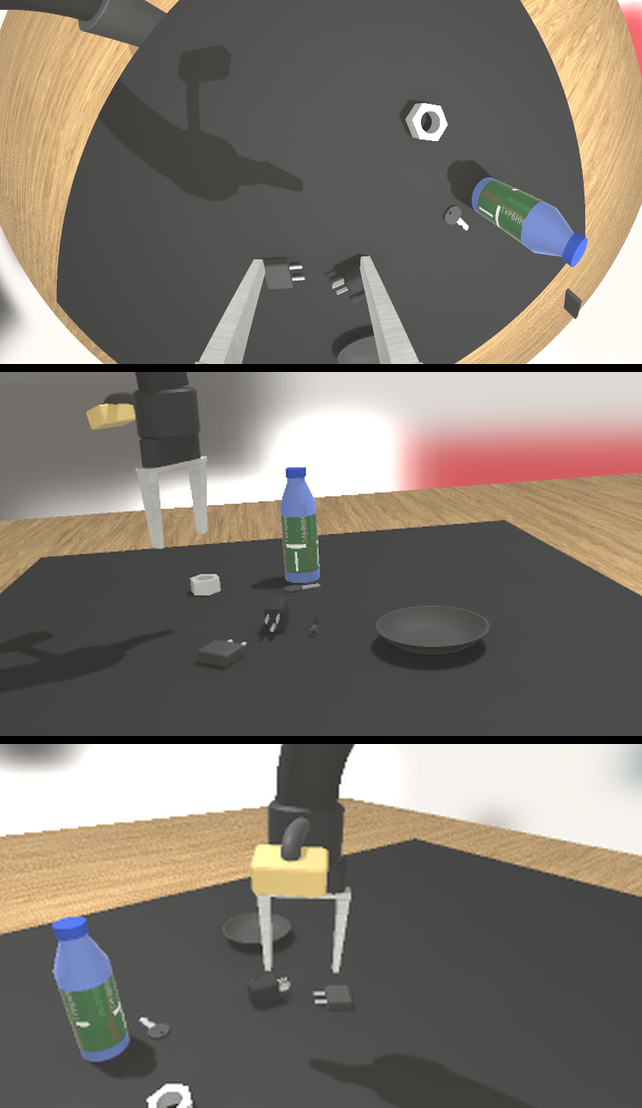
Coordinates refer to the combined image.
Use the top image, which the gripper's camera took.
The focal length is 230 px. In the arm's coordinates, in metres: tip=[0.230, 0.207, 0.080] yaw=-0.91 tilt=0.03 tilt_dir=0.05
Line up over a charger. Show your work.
Charger: pixel (350, 279)
Going straight down, the gripper lands at: (312, 204)
Gap right in the picture ≈ 0.041 m
Gap up in the picture ≈ -0.088 m
Picture right, in the arm's axes = (cos(yaw), sin(yaw)) = (cos(-0.91), sin(-0.91)) = (0.614, -0.790)
Picture up, in the arm's axes = (-sin(yaw), cos(yaw)) = (0.790, 0.614)
Move = gap right · picture right + gap up · picture up = 0.041 · (0.614, -0.790) + (-0.088) · (0.790, 0.614) = (-0.044, -0.086) m
Target = tip + move = (0.230, 0.207) + (-0.044, -0.086) = (0.186, 0.121) m
Distance to move = √((-0.044)² + (-0.086)²) = 0.097 m
Lined up before moving (within 0.02 m)? 0.097 ≥ 0.02, so no
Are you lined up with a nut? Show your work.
Nut: pixel (436, 121)
Going straight down, the gripper lands at: (312, 204)
Gap right in the picture ≈ 0.141 m
Gap up in the picture ≈ 0.095 m
Picture right, in the arm's axes = (cos(yaw), sin(yaw)) = (cos(-0.91), sin(-0.91)) = (0.614, -0.790)
Picture up, in the arm's axes = (-sin(yaw), cos(yaw)) = (0.790, 0.614)
Move = gap right · picture right + gap up · picture up = 0.141 · (0.614, -0.790) + 0.095 · (0.790, 0.614) = (0.162, -0.053) m
Target = tip + move = (0.230, 0.207) + (0.162, -0.053) = (0.392, 0.154) m
Distance to move = √(0.162² + (-0.053)²) = 0.170 m
Lined up (within 0.02 m)? 0.170 ≥ 0.02, so no
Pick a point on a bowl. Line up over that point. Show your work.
Bowl: pixel (360, 351)
Going straight down, the gripper lands at: (312, 204)
Gap right in the picture ≈ 0.071 m
Gap up in the picture ≈ -0.298 m
Picture right, in the arm's axes = (cos(yaw), sin(yaw)) = (cos(-0.91), sin(-0.91)) = (0.614, -0.790)
Picture up, in the arm's axes = (-sin(yaw), cos(yaw)) = (0.790, 0.614)
Move = gap right · picture right + gap up · picture up = 0.071 · (0.614, -0.790) + (-0.298) · (0.790, 0.614) = (-0.192, -0.239) m
Target = tip + move = (0.230, 0.207) + (-0.192, -0.239) = (0.038, -0.032) m
Distance to move = √((-0.192)² + (-0.239)²) = 0.307 m
Lined up before moving (within 0.02 m)? 0.307 ≥ 0.02, so no
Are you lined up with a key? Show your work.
Key: pixel (454, 217)
Going straight down, the gripper lands at: (312, 204)
Gap right in the picture ≈ 0.186 m
Gap up in the picture ≈ -0.028 m
Picture right, in the arm's axes = (cos(yaw), sin(yaw)) = (cos(-0.91), sin(-0.91)) = (0.614, -0.790)
Picture up, in the arm's axes = (-sin(yaw), cos(yaw)) = (0.790, 0.614)
Move = gap right · picture right + gap up · picture up = 0.186 · (0.614, -0.790) + (-0.028) · (0.790, 0.614) = (0.092, -0.164) m
Target = tip + move = (0.230, 0.207) + (0.092, -0.164) = (0.322, 0.043) m
Distance to move = √(0.092² + (-0.164)²) = 0.188 m
Lined up (within 0.02 m)? 0.188 ≥ 0.02, so no
